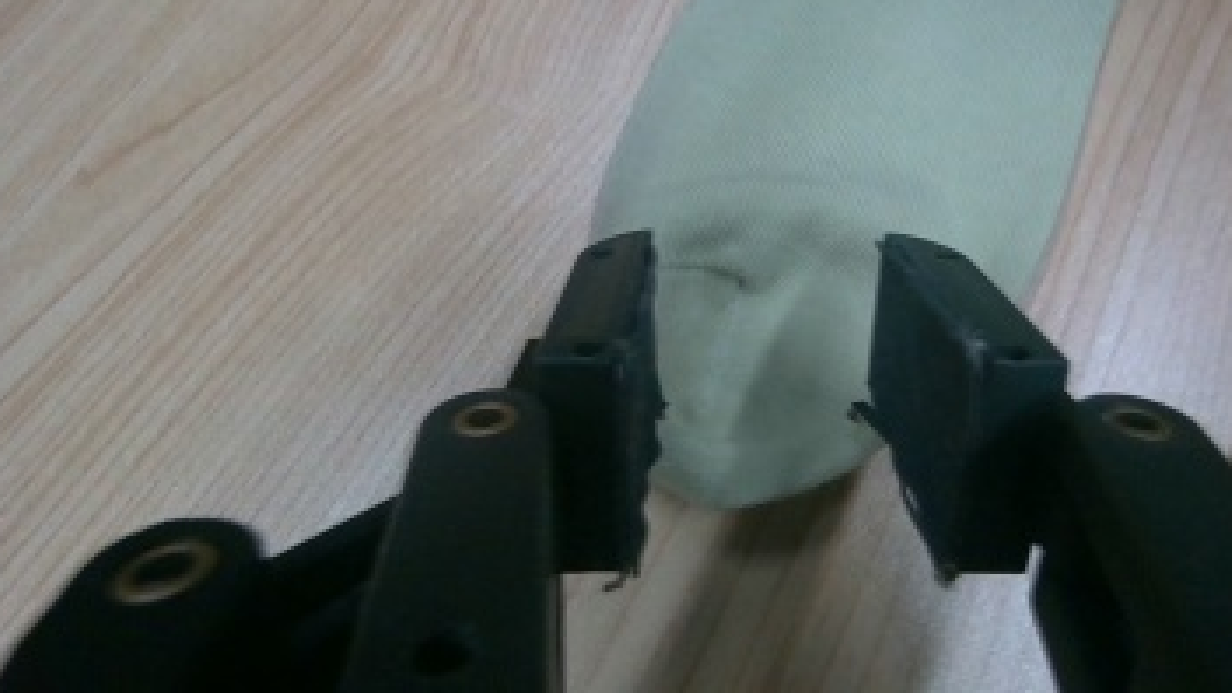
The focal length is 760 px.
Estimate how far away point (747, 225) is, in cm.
10.9
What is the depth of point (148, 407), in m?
0.123
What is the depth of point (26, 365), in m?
0.127
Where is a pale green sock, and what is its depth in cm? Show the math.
Pixel: (862, 106)
Endpoints: (659, 62), (1052, 219)
Apparent size = √((1052 − 659)² + (219 − 62)²) = 423 px
True size ≈ 7.6 cm
Distance from the camera = focal length × true size / apparent size = 760 × 7.6 / 423 = 13.7 cm
